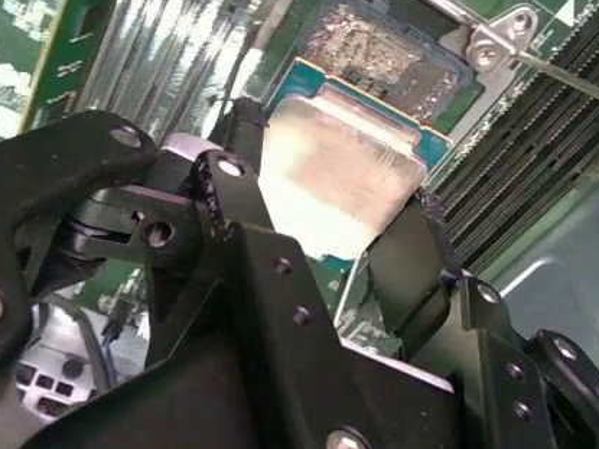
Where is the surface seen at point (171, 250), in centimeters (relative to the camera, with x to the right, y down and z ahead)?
(-2.4, 0.5, 10.5)

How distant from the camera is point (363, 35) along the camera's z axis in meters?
0.17

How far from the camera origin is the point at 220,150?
0.12m

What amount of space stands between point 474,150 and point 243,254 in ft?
0.43

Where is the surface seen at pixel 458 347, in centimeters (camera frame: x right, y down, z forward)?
(2.8, 2.2, 10.4)

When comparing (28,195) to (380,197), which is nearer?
(28,195)

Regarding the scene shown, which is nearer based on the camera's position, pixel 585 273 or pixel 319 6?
pixel 319 6

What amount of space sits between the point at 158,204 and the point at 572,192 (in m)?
0.16

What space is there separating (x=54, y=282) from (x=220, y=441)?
0.04m

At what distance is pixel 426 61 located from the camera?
17.0cm

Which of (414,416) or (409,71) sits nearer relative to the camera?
(414,416)

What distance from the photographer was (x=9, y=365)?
0.196 ft

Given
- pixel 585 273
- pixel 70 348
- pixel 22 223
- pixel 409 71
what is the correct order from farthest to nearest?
pixel 70 348 > pixel 585 273 > pixel 409 71 > pixel 22 223

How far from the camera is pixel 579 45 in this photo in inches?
6.61

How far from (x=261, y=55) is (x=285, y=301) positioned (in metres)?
0.11

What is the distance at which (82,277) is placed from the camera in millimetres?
97

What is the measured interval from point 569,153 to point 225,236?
14.5cm

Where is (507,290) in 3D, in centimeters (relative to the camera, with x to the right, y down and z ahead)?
(8.0, 2.6, 22.3)

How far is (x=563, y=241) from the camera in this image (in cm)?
20.7

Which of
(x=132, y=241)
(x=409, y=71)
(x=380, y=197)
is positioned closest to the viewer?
(x=132, y=241)

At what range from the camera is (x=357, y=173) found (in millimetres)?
145

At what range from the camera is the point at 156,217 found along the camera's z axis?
0.10 meters

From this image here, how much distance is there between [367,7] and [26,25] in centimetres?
10.4
